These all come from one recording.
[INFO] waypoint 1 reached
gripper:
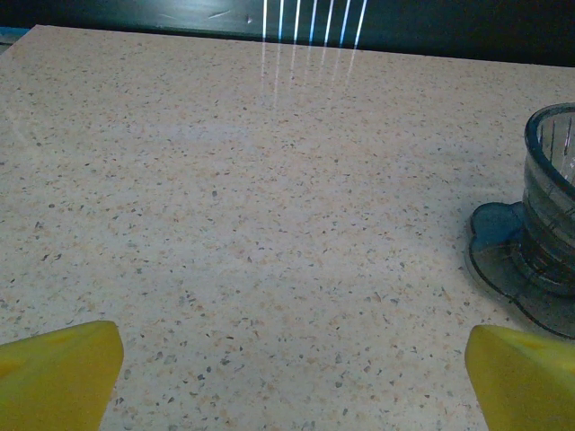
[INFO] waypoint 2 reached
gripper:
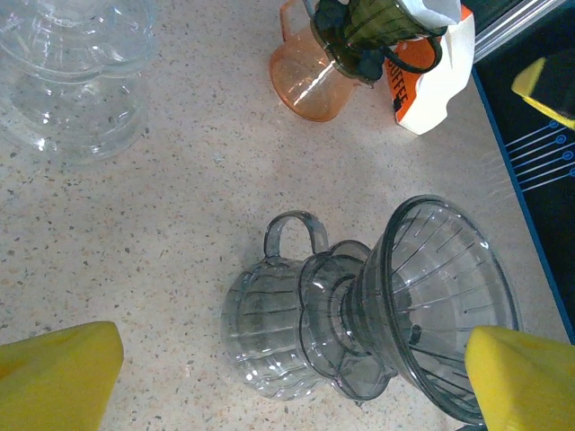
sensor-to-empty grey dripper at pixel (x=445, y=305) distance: 20.6 cm
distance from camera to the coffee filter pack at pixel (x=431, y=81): 48.4 cm
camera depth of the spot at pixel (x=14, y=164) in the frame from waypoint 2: 23.2 cm
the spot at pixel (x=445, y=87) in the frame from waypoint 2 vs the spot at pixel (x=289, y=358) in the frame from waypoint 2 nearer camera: The spot at pixel (x=289, y=358) in the frame from waypoint 2
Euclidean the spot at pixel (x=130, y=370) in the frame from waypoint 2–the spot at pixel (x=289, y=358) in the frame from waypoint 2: 10.7 cm
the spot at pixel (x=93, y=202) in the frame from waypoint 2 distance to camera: 25.1 cm
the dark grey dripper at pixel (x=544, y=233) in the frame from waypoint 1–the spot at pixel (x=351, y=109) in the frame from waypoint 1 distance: 19.7 cm
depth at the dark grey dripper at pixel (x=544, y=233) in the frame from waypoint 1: 16.2 cm
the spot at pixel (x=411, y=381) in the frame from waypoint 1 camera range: 16.3 cm
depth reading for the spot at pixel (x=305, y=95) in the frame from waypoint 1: 32.8 cm
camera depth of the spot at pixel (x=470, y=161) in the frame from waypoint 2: 63.1 cm
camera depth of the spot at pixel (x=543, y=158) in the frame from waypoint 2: 71.6 cm
